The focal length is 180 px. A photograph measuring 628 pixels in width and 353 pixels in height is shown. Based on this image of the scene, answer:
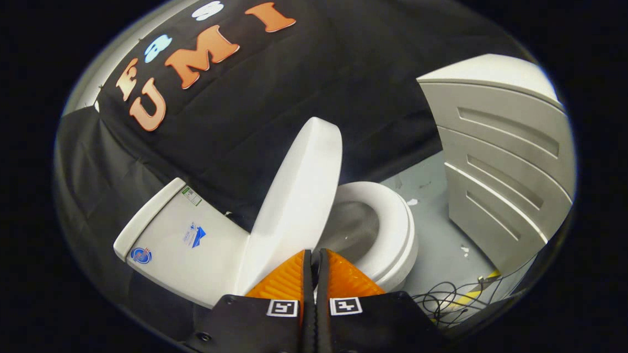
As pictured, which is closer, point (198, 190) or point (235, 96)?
point (235, 96)

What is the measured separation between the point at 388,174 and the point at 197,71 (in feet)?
4.348

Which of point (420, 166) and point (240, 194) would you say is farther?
point (240, 194)

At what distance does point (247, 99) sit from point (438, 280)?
1.189 metres

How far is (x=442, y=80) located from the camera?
0.214 m

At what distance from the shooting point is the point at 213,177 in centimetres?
102.2

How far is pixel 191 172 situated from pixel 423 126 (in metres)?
1.511

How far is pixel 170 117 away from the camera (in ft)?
2.517

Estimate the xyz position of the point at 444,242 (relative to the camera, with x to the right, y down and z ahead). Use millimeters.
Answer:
(474, 272, 490)

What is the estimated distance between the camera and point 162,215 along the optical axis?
34.1cm

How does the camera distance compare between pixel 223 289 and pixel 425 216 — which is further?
pixel 425 216

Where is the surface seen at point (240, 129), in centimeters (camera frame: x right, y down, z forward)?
(-39.3, -28.7, 87.8)

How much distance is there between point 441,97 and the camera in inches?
9.90

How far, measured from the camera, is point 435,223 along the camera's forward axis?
0.579m

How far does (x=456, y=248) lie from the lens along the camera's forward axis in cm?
43.0

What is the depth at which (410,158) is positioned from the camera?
1.022 meters

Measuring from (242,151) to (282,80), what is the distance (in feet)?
1.586

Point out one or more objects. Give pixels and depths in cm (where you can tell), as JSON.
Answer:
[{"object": "tank", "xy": [177, 243], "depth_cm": 33.1}, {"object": "pale grey cabinet", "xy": [502, 166]}, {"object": "seat ring", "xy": [397, 232]}, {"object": "bowl", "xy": [350, 229]}]
